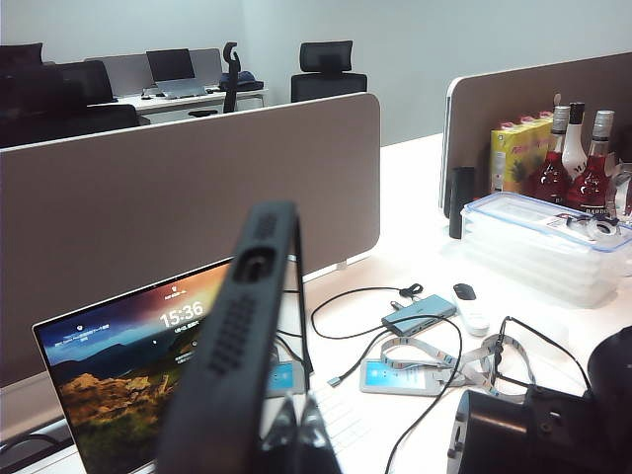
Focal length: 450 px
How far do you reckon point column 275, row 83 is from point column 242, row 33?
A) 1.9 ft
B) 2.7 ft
B
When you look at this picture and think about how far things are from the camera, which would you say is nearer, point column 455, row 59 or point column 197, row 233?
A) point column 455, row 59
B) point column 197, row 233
B
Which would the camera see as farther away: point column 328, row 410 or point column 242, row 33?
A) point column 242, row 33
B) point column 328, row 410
A
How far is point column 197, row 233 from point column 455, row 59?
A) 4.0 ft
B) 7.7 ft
B
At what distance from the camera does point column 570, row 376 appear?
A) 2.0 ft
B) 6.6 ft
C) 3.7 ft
A
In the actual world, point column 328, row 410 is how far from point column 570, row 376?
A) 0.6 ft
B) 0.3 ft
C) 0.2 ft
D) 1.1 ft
D
